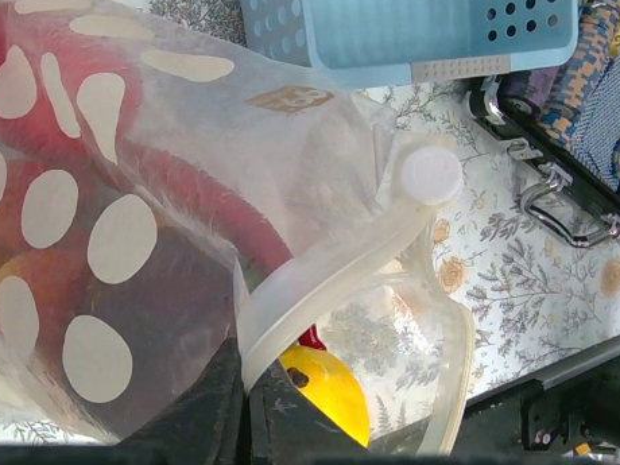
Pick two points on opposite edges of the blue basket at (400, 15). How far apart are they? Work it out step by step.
True size ≈ 21.3 cm
Edges: (244, 17), (576, 17)
Size in the image = 576 − 244 = 332 px
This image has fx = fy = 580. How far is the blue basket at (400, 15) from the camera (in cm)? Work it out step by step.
Depth = focal length × true size ÷ size in the image = 580 × 21.3 ÷ 332 = 37.2 cm
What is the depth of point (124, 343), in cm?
16.4
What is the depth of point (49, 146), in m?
0.195
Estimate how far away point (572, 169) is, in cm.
46.6
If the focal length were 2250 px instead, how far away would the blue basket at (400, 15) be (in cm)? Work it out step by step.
Depth = focal length × true size ÷ size in the image = 2250 × 21.3 ÷ 332 = 144.4 cm
